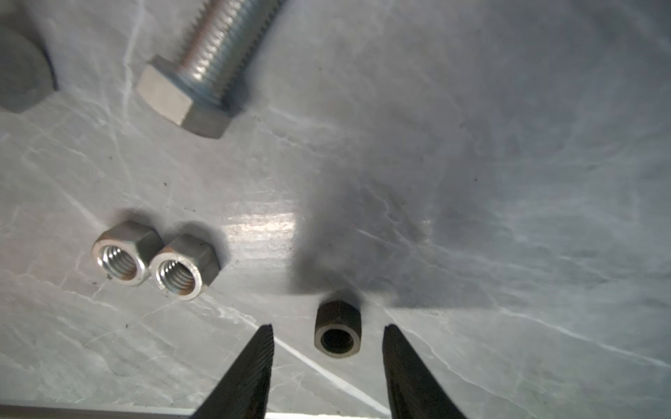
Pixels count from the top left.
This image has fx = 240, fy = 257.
Suppose the silver screw at (185, 88) were placed in the silver nut at (124, 249)'s spot. Would it appear larger in the camera image than it does now? -> no
Suppose the frame gets spun around a half turn. Would the silver screw at (185, 88) then be to the left or right of the black nut at (339, 317)? -> right
If this photo were flipped top to bottom, would the black nut at (339, 317) appear to the left or right of the silver screw at (185, 88)? -> right
To push the silver nut at (124, 249) off the farther of the photo's left and right edges, which side of it do I poke, right or left? -> left
